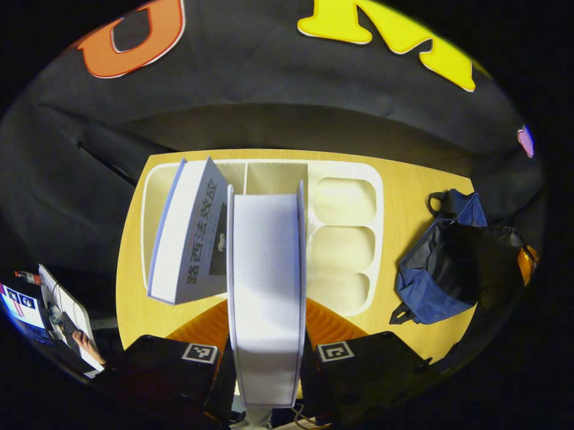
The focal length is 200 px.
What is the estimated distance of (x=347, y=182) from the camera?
24.0 centimetres

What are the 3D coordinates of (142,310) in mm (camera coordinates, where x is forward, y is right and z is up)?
(305, -350, -270)

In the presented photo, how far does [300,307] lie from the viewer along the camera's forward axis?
3.73 inches

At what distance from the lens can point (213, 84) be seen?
23.0 cm

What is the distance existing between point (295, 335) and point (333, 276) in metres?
0.146

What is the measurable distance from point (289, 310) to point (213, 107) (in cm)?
37.9

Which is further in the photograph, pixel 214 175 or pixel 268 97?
pixel 268 97

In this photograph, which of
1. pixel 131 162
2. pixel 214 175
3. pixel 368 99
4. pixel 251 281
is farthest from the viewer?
pixel 131 162

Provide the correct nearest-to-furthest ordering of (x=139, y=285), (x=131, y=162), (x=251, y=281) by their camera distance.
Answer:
(x=251, y=281), (x=139, y=285), (x=131, y=162)

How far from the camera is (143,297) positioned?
31.6 cm

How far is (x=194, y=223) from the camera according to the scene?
0.477ft

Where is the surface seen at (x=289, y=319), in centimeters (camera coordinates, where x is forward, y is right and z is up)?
(9.3, 0.3, -6.7)

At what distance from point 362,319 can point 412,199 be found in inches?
13.89

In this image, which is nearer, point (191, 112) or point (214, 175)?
point (214, 175)

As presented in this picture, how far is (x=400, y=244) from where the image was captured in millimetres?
383

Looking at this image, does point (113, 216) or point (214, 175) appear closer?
point (214, 175)

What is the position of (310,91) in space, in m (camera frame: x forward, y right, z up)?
(0.263, 0.048, 0.246)

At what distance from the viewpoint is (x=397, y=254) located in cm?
37.6

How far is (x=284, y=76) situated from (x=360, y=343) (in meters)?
0.366

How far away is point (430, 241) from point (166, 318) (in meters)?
0.631

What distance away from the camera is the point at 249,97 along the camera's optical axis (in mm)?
270

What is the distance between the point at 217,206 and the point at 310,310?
150mm

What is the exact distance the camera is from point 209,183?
169 millimetres
